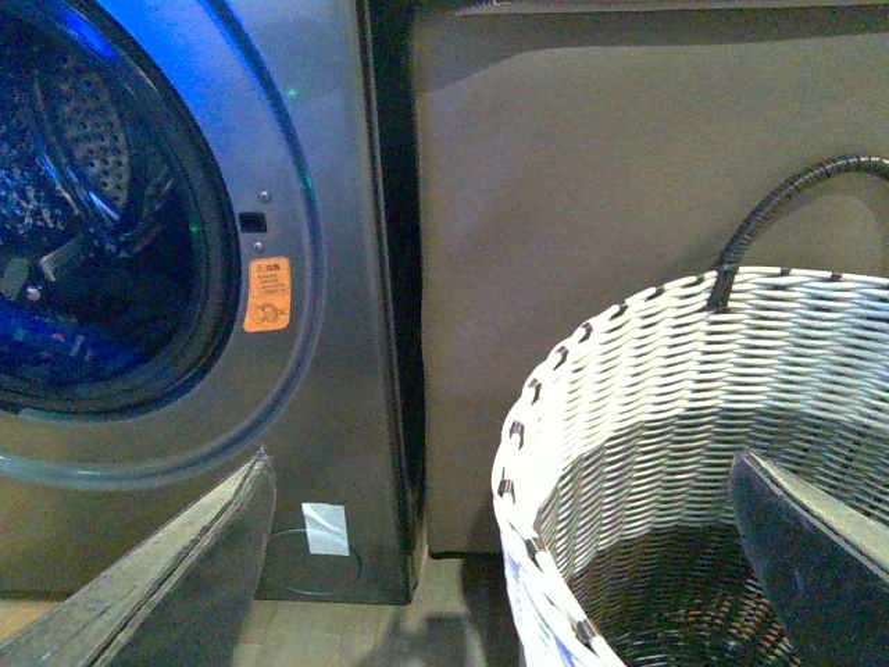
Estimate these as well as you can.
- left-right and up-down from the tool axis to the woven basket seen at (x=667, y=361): Right: 14.7 centimeters, down: 13.7 centimeters
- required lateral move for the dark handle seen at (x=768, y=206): Right
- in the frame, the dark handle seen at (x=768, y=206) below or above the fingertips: Above
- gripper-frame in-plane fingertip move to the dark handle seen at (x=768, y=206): Right: 19.9 centimeters, down: 3.2 centimeters
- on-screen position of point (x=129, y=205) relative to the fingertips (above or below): Above
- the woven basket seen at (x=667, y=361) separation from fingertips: 32.3 centimeters
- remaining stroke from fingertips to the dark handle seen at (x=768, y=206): 27.3 centimeters
